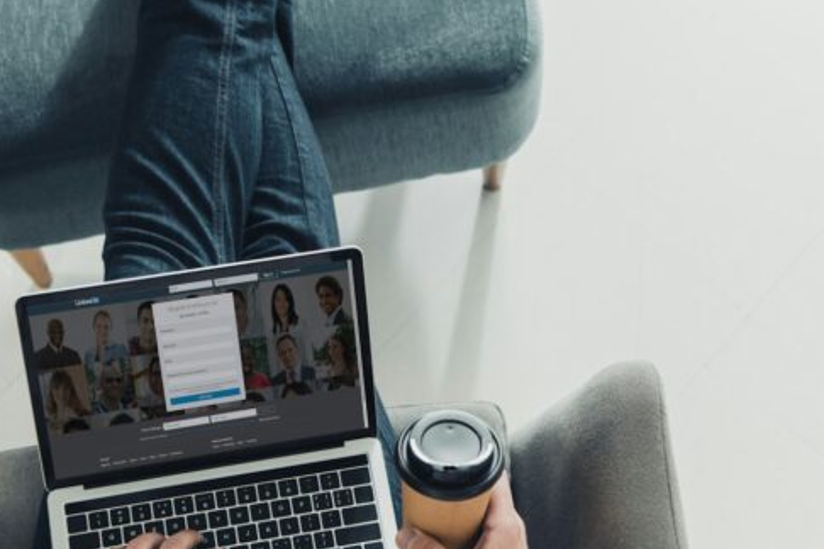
The picture puts the laptop keyboard at column 241, row 522 at a depth of 5.3 ft.
The distance from the camera to the spot at column 270, row 365 is 5.2 ft.
The range from the camera to the paper coffee cup at column 448, row 476 is 4.5 ft.
By my estimate, the laptop at column 224, row 453 is 5.3 ft from the camera.
The spot at column 814, row 505 lies at roughly 6.8 ft from the camera.
Looking through the camera, the spot at column 687, row 100 is about 7.4 ft away.
The depth of the spot at column 562, row 100 is 7.4 ft.
Going straight from the laptop at column 224, row 453 to the laptop keyboard at column 241, row 522 covers 0.2 ft.
